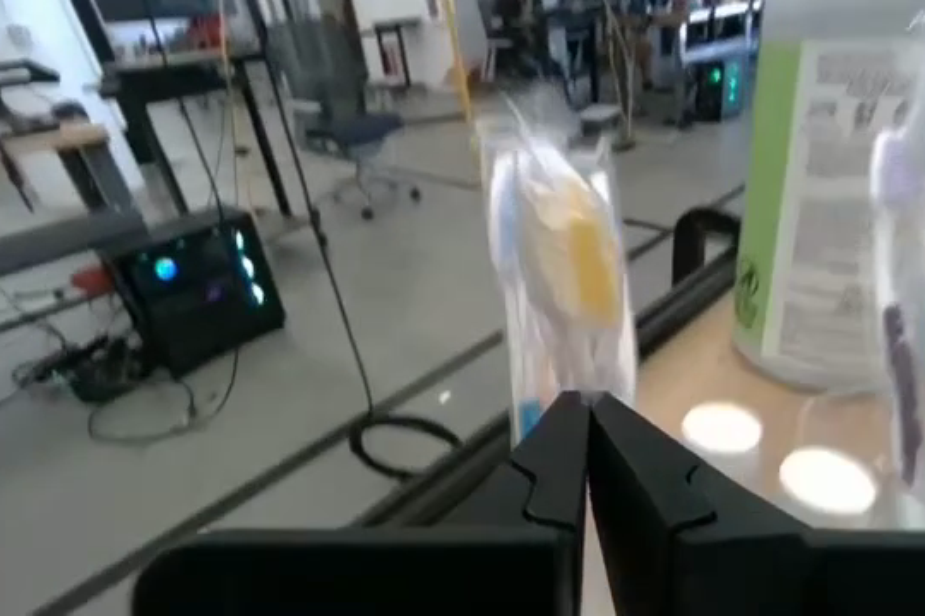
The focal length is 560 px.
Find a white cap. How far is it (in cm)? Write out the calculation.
Location: (722, 426)
Endpoints: (689, 410), (757, 456)
Span in the image = √((757 - 689)² + (456 - 410)²) = 82 px
Real span ≈ 2.3 cm
Depth = focal length × real span / span in the image = 560 × 2.3 / 82 = 15.7 cm
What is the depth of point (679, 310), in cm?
37.8
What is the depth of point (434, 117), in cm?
512.4
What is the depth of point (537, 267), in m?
0.135
